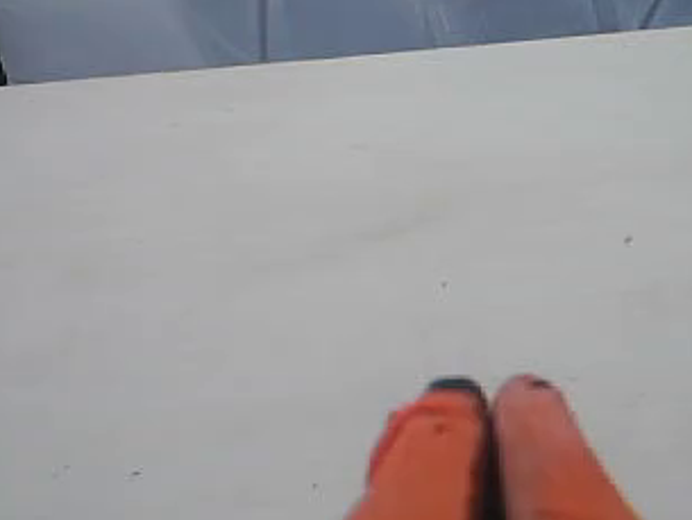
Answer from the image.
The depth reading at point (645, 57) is 0.643 m.
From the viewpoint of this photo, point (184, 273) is 0.514 m away.
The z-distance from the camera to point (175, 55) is 0.832 m.
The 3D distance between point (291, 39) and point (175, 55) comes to 0.084 m.
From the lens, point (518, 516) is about 0.091 m away.
